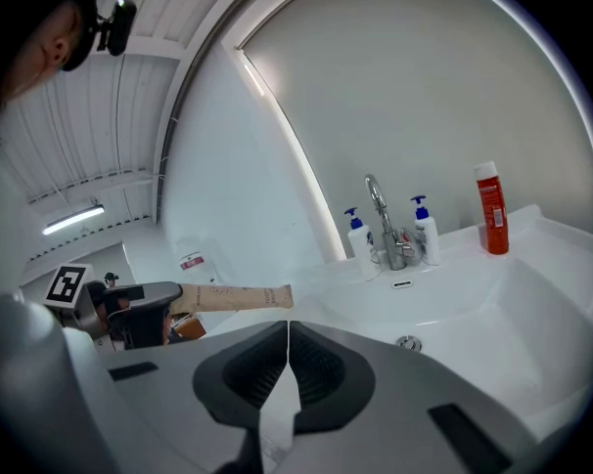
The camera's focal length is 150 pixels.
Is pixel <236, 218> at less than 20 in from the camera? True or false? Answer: False.
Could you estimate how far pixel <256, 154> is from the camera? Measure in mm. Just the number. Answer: 626
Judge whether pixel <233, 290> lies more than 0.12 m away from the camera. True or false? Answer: True.
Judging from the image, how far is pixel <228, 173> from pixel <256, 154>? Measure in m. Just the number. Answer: 0.247
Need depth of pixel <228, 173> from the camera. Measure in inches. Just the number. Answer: 30.1
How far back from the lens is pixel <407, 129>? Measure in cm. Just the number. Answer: 40.5
